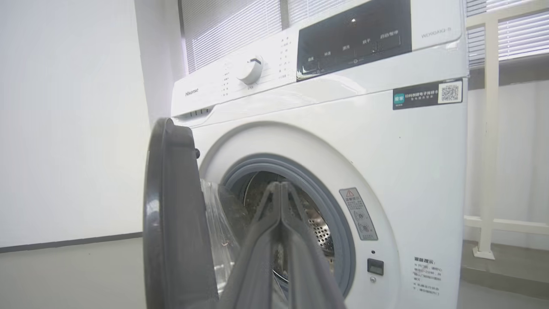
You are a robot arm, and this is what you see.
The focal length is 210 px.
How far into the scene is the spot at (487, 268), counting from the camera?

728 millimetres.

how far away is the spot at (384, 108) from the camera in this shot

249 millimetres.

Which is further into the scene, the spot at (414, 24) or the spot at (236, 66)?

The spot at (236, 66).

